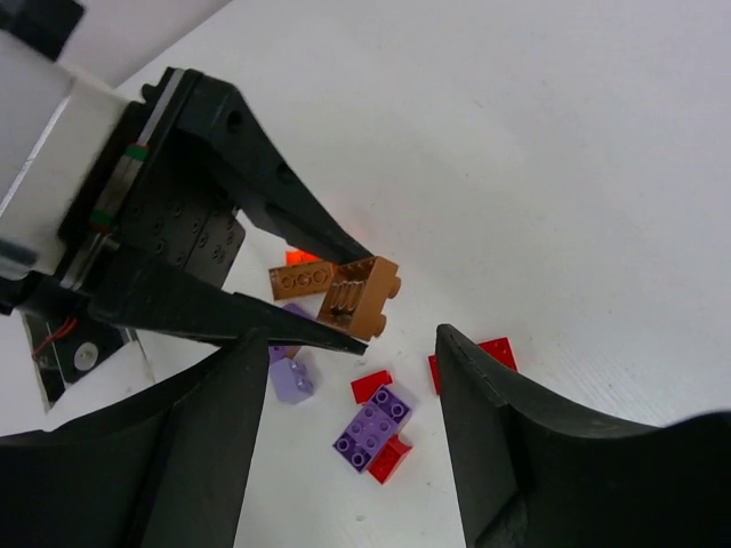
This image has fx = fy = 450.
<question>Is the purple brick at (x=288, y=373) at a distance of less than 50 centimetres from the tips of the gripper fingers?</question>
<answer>yep</answer>
